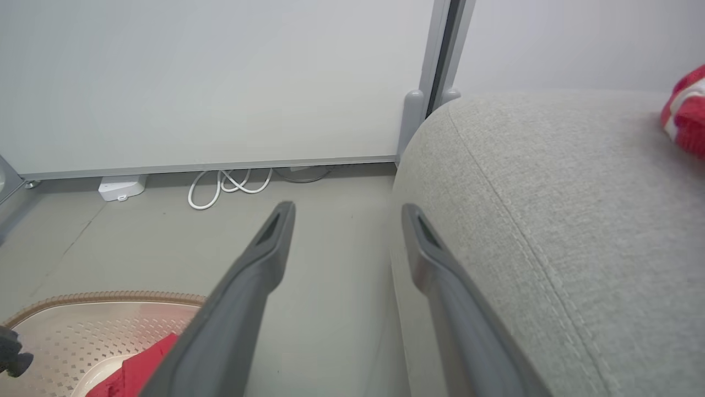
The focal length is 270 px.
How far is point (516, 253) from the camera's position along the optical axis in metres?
0.158

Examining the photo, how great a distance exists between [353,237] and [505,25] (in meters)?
0.499

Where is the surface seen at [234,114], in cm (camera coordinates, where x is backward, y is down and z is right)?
(-55.3, -16.7, -23.8)

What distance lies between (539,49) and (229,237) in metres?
0.735

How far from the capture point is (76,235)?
0.568 meters

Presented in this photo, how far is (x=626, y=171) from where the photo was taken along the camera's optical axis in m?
0.169

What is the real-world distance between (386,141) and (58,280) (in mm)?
725

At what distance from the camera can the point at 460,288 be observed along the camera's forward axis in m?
0.068

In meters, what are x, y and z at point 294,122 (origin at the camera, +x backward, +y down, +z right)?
(-0.578, -0.157, -0.119)

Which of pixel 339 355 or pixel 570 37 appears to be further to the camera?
pixel 570 37

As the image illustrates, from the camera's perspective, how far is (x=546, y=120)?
0.748 ft

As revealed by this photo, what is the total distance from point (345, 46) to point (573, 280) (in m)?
0.485

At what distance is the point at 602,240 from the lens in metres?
0.140

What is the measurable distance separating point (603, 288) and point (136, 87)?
690 millimetres

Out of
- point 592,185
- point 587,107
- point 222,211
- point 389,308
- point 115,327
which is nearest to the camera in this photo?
point 592,185

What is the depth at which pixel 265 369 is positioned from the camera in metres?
0.397

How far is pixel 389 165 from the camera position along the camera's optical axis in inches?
30.17

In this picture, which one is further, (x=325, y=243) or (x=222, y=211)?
(x=222, y=211)

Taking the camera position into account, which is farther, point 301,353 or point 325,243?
point 325,243

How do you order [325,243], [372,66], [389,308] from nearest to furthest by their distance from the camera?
1. [389,308]
2. [372,66]
3. [325,243]

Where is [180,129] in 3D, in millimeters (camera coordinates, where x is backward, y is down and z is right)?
(-562, -140, -358)

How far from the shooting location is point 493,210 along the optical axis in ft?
0.604

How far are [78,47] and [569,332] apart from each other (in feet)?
2.386
